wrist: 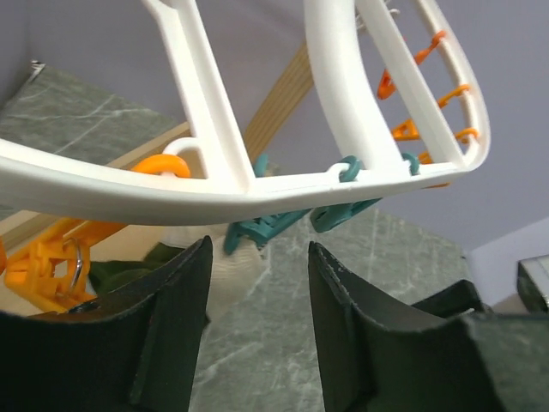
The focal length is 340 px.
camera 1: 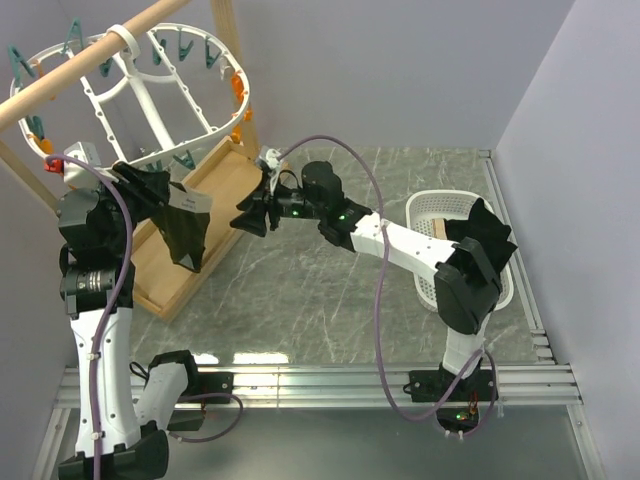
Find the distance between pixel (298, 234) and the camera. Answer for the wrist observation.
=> Around 69.3 cm.
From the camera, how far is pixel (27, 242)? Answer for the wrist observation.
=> The camera is 43.6 cm from pixel (27, 242).
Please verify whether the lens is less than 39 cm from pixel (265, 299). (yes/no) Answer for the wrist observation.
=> no
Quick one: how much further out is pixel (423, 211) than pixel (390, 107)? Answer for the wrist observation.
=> Approximately 25.4 cm.
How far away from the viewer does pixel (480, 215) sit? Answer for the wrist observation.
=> About 88.2 cm.
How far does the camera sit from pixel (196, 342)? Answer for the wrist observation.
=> Close to 12.0 cm.
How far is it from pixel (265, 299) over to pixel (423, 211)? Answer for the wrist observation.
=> About 53.3 cm, straight-line.
